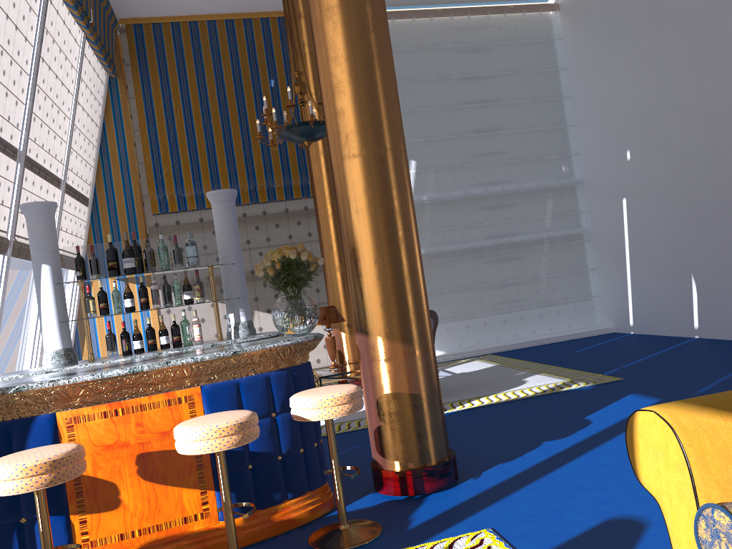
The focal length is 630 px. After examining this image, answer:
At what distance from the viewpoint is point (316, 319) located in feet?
12.5

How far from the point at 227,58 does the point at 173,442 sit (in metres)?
7.89

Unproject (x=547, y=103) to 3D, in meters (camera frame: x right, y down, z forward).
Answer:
(2.89, -3.06, 10.90)

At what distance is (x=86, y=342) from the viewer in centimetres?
442

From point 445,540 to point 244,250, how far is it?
7.42 metres

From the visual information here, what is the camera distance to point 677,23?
8285 mm

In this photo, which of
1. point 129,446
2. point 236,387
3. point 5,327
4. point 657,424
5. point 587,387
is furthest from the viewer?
point 5,327

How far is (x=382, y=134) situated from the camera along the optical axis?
389cm

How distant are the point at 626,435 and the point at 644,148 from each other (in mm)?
8324

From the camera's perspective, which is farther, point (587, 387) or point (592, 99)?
point (592, 99)

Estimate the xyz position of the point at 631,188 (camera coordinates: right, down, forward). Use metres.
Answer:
(3.85, -1.42, 9.71)

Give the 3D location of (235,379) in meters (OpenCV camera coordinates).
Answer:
(-0.80, 0.55, 3.50)

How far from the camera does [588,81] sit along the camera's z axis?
10430 mm

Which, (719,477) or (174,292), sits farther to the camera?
(174,292)

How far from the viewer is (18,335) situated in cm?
2672

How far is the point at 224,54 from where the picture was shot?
32.2 ft

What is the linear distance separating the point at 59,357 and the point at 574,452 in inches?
140

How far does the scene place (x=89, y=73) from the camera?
8.63m

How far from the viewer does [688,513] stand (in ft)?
5.53

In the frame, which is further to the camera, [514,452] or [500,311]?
[500,311]

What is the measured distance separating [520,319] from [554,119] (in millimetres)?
3497

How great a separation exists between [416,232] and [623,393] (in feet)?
10.1

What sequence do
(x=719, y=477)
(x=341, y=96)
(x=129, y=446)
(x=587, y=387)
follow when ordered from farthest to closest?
1. (x=587, y=387)
2. (x=341, y=96)
3. (x=129, y=446)
4. (x=719, y=477)
